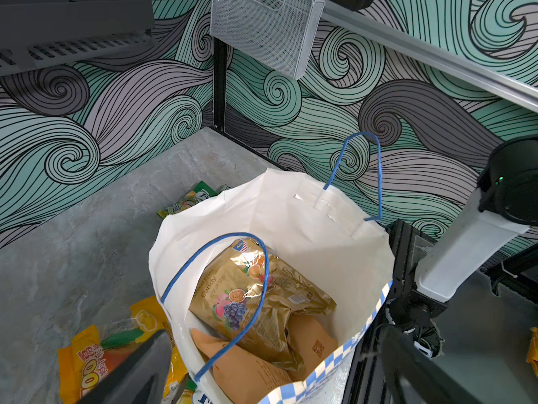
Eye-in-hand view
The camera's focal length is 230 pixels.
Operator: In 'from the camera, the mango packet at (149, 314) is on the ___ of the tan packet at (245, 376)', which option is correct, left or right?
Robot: left
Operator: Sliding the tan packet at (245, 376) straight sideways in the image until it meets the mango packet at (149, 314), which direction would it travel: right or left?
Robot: left
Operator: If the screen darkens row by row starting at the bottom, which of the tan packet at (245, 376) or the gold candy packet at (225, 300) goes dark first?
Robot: the tan packet
